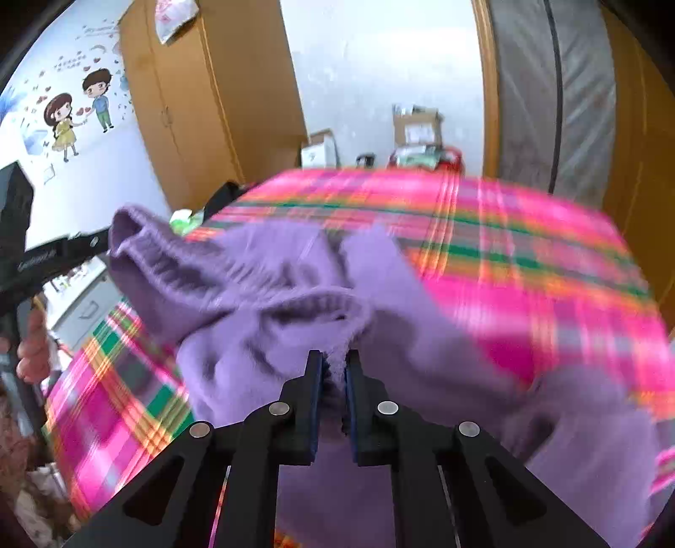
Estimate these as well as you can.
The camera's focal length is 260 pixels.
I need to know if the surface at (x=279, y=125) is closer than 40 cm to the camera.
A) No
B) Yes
A
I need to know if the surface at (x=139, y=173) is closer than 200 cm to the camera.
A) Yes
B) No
A
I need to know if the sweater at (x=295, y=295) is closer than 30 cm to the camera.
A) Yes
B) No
A
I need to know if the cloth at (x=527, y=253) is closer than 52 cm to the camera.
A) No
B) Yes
B
